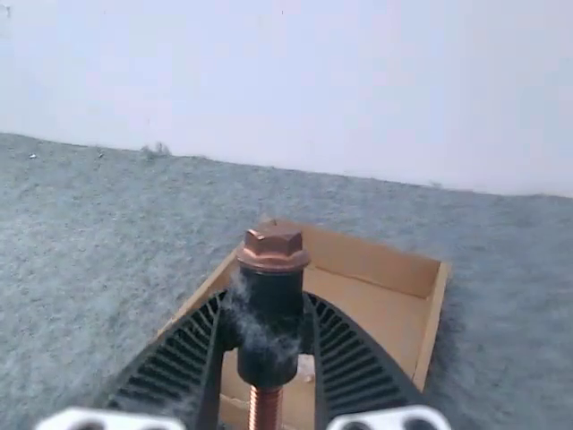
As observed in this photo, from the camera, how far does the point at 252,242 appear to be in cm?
10.6

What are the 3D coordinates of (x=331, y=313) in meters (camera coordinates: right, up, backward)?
(0.010, -0.026, -0.109)

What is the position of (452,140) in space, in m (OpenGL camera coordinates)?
(0.158, 0.076, -0.406)

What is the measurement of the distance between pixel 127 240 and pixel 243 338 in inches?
12.30

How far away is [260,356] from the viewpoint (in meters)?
0.109

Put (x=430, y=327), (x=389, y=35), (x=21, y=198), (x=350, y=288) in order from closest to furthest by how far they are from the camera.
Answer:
(x=430, y=327) → (x=350, y=288) → (x=389, y=35) → (x=21, y=198)

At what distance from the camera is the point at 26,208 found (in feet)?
1.450

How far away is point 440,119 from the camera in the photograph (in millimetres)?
399

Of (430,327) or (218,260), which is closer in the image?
(430,327)

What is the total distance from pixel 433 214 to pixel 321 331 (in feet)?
1.033

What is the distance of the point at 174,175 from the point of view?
18.67 inches

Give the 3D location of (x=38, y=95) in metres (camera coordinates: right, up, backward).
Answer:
(-0.343, 0.161, -0.540)

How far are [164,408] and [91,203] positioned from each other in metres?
0.415

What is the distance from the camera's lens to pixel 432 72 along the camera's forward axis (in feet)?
1.233

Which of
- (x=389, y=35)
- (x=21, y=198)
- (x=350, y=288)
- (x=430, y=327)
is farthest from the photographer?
(x=21, y=198)

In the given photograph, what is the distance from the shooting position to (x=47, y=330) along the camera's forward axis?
308 millimetres

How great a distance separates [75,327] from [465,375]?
0.921 ft

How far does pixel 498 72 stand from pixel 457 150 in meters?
0.082

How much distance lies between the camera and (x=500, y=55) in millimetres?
353

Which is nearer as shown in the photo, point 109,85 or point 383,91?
point 383,91

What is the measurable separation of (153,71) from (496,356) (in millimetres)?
440

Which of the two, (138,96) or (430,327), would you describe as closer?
(430,327)

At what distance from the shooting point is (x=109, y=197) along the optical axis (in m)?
0.447
